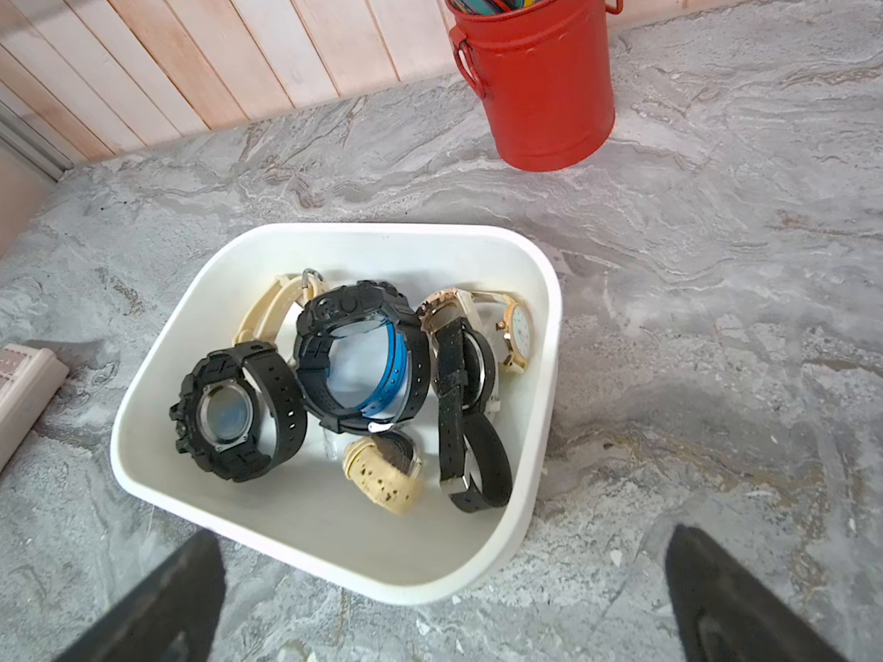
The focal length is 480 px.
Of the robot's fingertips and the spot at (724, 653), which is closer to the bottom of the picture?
The spot at (724, 653).

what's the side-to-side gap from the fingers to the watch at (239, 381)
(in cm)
12.9 centimetres left.

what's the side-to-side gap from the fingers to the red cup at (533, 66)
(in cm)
4.7 centimetres right.

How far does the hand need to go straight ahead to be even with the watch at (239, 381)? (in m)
Approx. 0.170 metres.

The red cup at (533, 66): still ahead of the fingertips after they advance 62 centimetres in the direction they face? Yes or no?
No.

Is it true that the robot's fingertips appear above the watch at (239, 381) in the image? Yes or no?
No.

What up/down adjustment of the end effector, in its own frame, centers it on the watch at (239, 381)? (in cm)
8.9 centimetres down.

